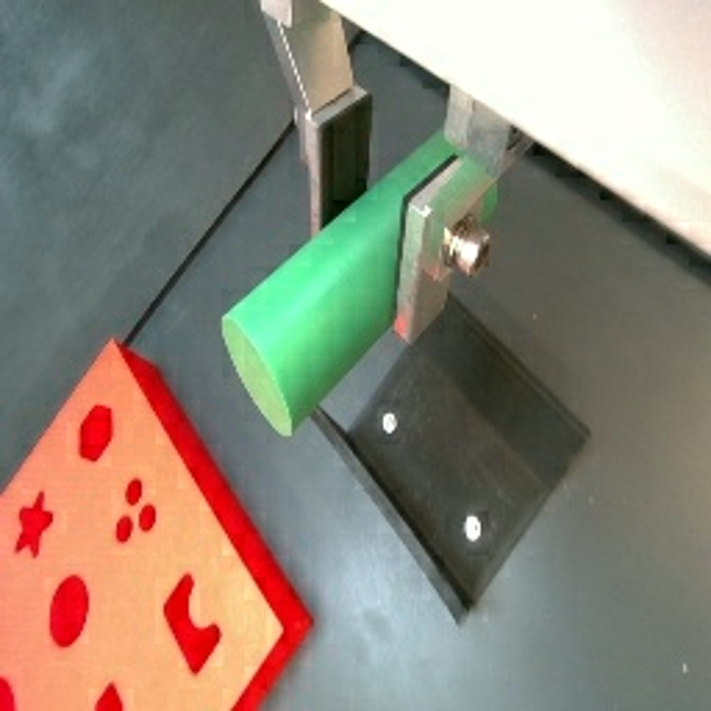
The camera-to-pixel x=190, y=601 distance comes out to 0.277 m.
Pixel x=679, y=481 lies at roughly 0.254 m from the camera.
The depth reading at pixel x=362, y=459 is 0.283 m.
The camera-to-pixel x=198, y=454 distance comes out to 0.341 m.
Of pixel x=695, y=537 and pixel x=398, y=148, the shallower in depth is pixel x=695, y=537.
